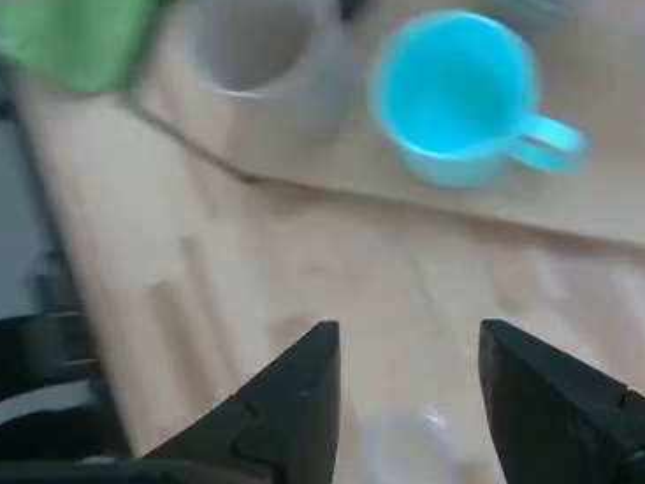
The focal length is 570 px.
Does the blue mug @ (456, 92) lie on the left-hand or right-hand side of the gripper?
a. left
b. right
b
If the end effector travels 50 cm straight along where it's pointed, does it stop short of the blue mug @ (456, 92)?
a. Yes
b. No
b
